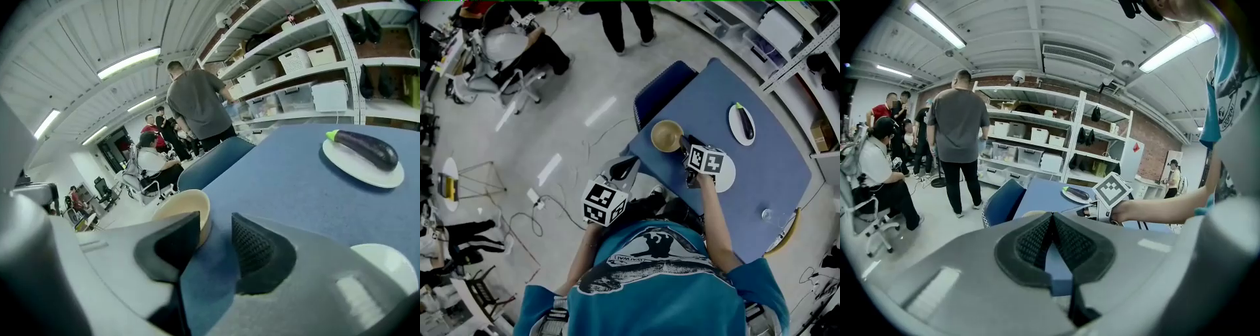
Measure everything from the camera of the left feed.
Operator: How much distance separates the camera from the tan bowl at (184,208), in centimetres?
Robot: 21.0 centimetres
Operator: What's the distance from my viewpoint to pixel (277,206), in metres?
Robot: 0.146 metres
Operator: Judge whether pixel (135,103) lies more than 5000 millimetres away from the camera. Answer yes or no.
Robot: no
